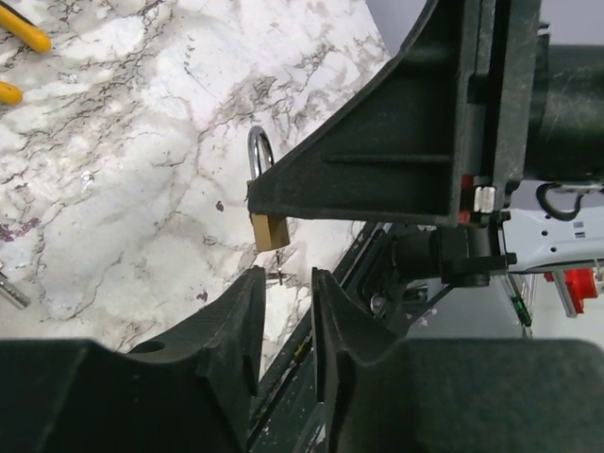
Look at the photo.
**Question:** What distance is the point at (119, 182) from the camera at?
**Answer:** Somewhere near 26.5 cm.

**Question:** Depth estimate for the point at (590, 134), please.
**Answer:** It's roughly 13.6 cm from the lens.

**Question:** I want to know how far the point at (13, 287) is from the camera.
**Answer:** About 21.2 cm.

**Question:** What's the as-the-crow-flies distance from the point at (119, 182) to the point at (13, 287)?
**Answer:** It comes to 9.3 cm.

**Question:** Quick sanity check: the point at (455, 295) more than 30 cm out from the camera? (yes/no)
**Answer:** Yes

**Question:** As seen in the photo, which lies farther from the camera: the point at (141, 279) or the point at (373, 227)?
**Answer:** Farther: the point at (373, 227)

